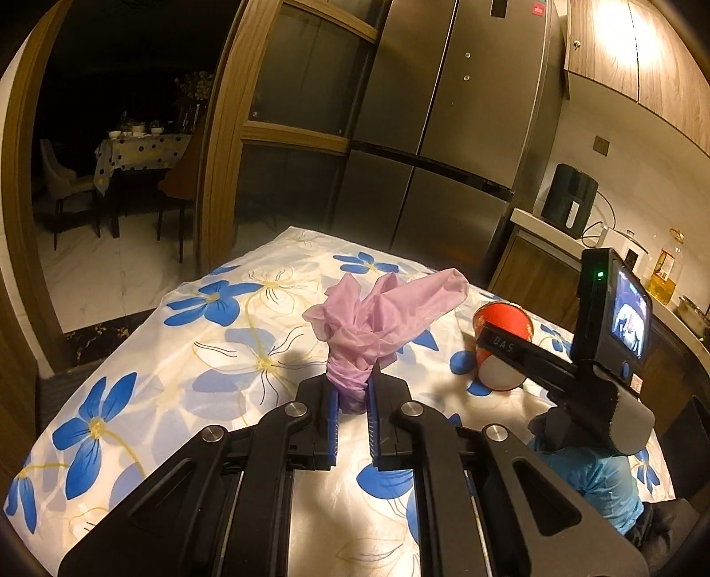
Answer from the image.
Question: What's the camera-distance offset of pixel 220,253 beyond pixel 448,393? Round it.
Answer: ~30 inches.

Question: What's the camera-distance offset of pixel 276,379 beyond pixel 245,485? Round it.
Answer: ~5 inches.

Question: What's the camera-distance offset of pixel 483,264 beyond pixel 372,337? Round it.
Answer: ~29 inches.

Question: Distance from pixel 483,264 to pixel 245,485? Round it.
Answer: ~37 inches.

